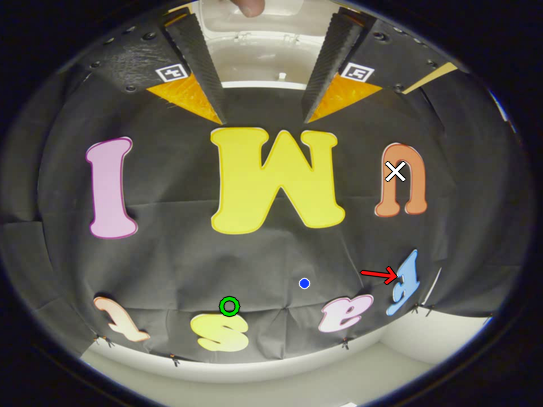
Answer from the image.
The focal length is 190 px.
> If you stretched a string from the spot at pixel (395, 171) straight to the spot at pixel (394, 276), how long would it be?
487 mm
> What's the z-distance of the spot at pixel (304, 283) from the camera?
499 mm
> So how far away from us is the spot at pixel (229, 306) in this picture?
457 mm
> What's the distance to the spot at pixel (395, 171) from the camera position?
529 mm
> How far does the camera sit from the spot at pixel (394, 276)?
573 mm
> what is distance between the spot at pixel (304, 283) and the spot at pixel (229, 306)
244 mm
